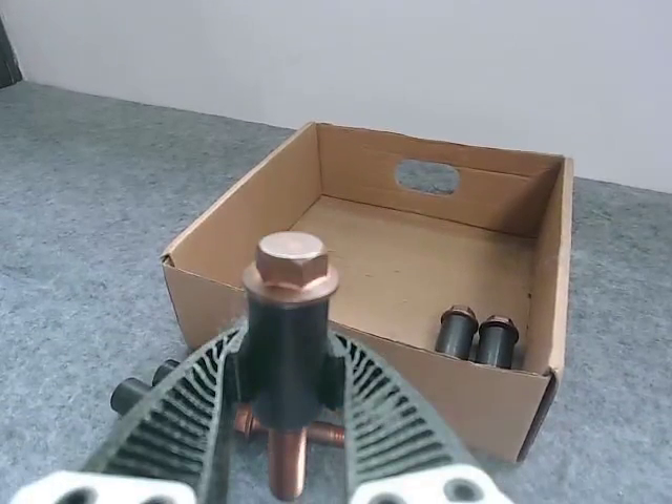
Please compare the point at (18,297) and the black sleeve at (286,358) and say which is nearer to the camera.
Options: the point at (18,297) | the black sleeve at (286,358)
the black sleeve at (286,358)
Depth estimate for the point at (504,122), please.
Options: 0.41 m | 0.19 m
0.41 m
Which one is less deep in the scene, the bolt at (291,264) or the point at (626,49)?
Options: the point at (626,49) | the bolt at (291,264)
the bolt at (291,264)
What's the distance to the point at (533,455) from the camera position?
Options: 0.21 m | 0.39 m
0.21 m
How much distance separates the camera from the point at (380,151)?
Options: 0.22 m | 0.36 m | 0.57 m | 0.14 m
0.36 m
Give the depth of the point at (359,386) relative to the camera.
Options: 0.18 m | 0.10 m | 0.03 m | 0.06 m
0.10 m
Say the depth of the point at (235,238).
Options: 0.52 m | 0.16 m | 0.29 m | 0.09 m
0.29 m
